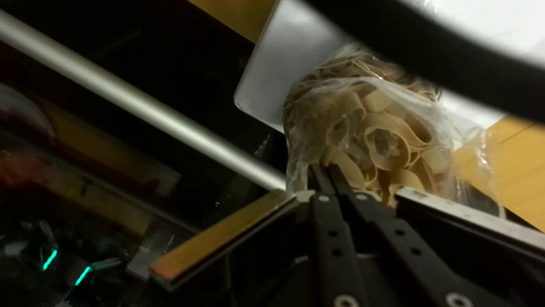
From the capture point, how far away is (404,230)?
0.10 meters

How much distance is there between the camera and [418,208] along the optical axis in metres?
0.12

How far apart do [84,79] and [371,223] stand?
0.45 m

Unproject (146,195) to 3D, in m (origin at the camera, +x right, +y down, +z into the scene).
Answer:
(-0.266, 0.088, 0.659)

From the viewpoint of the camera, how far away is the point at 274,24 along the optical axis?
1.097ft

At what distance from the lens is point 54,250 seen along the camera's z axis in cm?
129.1

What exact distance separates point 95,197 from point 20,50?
71.5cm

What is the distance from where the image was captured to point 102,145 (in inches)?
32.71

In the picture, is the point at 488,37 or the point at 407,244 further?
the point at 488,37

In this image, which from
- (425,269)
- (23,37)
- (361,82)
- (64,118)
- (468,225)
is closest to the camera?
(425,269)

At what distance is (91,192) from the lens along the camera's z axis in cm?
101.0

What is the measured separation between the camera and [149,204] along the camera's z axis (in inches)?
25.16

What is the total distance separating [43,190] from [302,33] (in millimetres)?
1108

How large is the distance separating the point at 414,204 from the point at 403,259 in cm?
4.3

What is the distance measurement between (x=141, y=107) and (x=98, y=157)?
1.712 ft

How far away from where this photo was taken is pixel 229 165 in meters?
0.46

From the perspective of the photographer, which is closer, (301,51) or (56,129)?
(301,51)

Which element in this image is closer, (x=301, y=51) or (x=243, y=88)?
(x=301, y=51)

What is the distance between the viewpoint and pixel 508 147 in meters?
0.51

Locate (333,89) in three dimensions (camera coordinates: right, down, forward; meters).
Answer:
(0.041, -0.043, 0.209)

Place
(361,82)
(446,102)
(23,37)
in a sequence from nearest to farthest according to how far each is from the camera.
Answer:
(361,82), (446,102), (23,37)

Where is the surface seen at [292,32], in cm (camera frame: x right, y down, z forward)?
(2.2, -13.1, 33.7)

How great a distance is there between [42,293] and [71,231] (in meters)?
0.53
